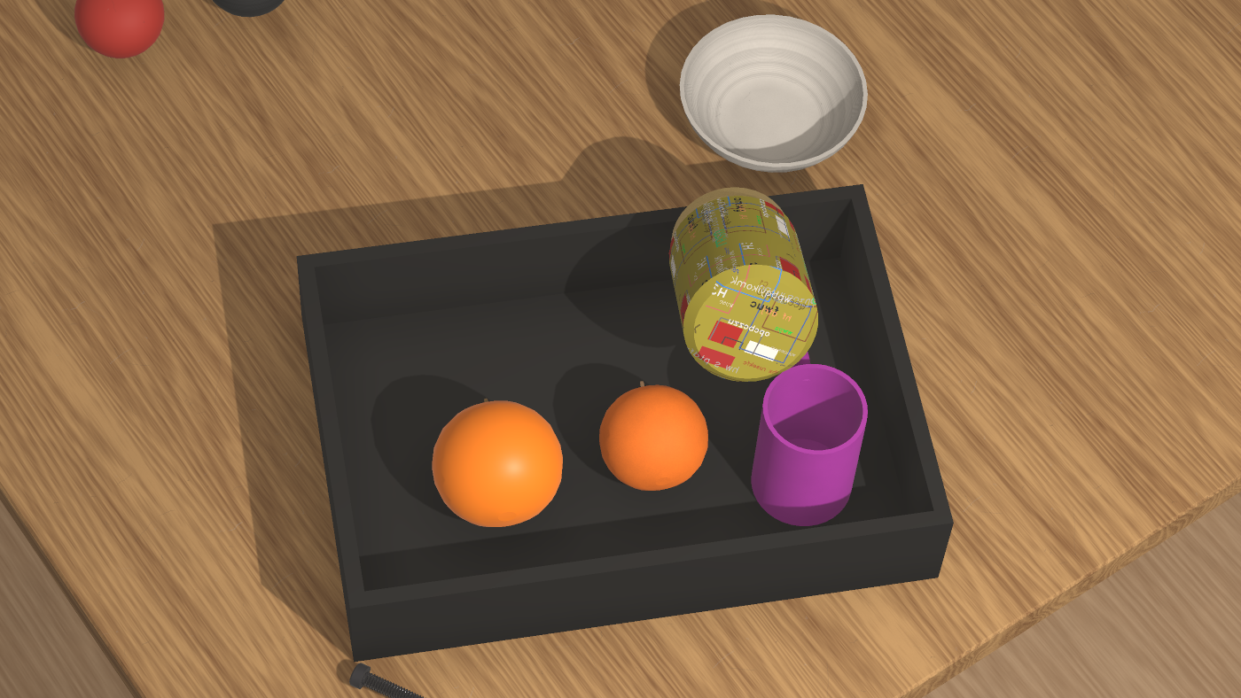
<question>How far is the bowl @ (773, 92) from me, looking through this camera?</question>
<answer>Roughly 2.20 metres from the viewpoint.</answer>
<question>If you stretched a string from the jar @ (741, 285) straight to the bowl @ (773, 92), how long would it be?</question>
<answer>~0.31 metres</answer>
<question>how far away is the jar @ (741, 285) from the camera in this shot</question>
<answer>It's 1.93 metres away.</answer>
<question>How far from the mug @ (811, 423) is point (125, 184)?</question>
<answer>approx 0.51 metres</answer>
